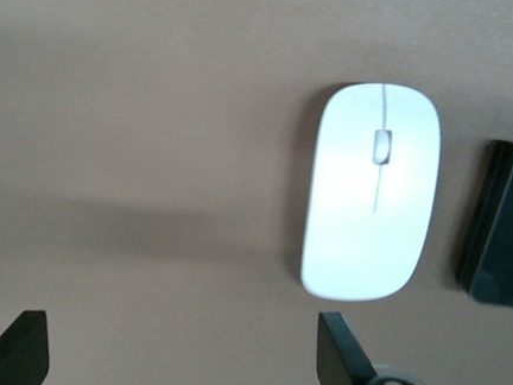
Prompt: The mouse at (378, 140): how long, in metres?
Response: 0.105 metres or so.

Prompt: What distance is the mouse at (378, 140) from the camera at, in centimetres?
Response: Roughly 20.1 centimetres.

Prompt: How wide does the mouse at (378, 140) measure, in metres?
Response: Roughly 0.056 metres.

